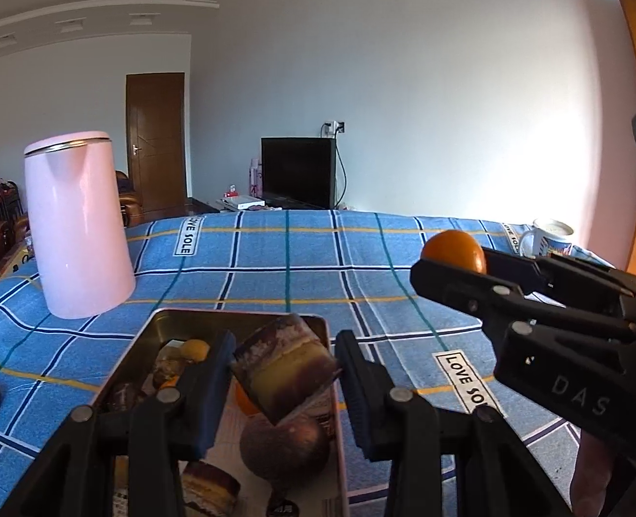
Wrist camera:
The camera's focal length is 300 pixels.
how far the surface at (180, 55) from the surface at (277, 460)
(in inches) 188.2 in
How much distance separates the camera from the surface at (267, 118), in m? 2.288 m
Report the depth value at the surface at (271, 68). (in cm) 207.8 cm
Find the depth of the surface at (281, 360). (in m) 0.091 m
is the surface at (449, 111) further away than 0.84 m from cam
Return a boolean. true
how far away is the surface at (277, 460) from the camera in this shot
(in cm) 12.2 cm
